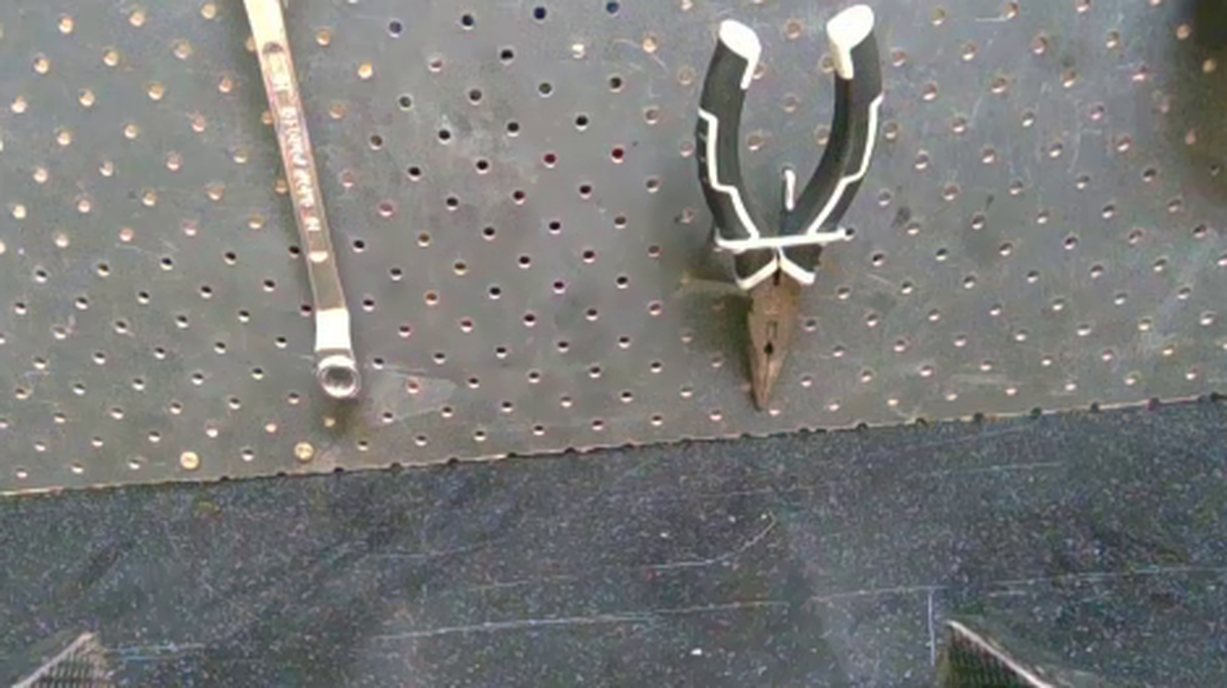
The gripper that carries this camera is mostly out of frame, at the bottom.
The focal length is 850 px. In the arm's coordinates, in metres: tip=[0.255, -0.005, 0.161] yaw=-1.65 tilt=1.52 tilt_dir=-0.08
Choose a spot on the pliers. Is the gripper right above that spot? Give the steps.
Pliers: at (775, 249)
Spot straight below the gripper: below the image
Offset right in the image ≈ 0.084 m
Offset up in the image ≈ 0.233 m
Image right, in the arm's axes = (cos(yaw), sin(yaw)) = (cos(-1.65), sin(-1.65)) = (-0.079, -0.997)
Image up, in the arm's axes = (-sin(yaw), cos(yaw)) = (0.997, -0.079)
Move = offset right × image right + offset up × image up = 0.084 × (-0.079, -0.997) + 0.233 × (0.997, -0.079) = (0.226, -0.102) m
Target = tip + move = (0.255, -0.005) + (0.226, -0.102) = (0.481, -0.107) m
Length of the move = √(0.226² + (-0.102)²) = 0.248 m
Lined up (within 0.02 m)? 0.248 ≥ 0.02, so no
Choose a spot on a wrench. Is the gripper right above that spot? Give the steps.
Wrench: at (265, 11)
Spot straight below the gripper: below the image
Offset right in the image ≈ -0.093 m
Offset up in the image ≈ 0.242 m
Image right, in the arm's axes = (cos(yaw), sin(yaw)) = (cos(-1.65), sin(-1.65)) = (-0.079, -0.997)
Image up, in the arm's axes = (-sin(yaw), cos(yaw)) = (0.997, -0.079)
Move = offset right × image right + offset up × image up = -0.093 × (-0.079, -0.997) + 0.242 × (0.997, -0.079) = (0.249, 0.074) m
Target = tip + move = (0.255, -0.005) + (0.249, 0.074) = (0.504, 0.069) m
Length of the move = √(0.249² + 0.074²) = 0.260 m
Lined up (within 0.02 m)? 0.260 ≥ 0.02, so no
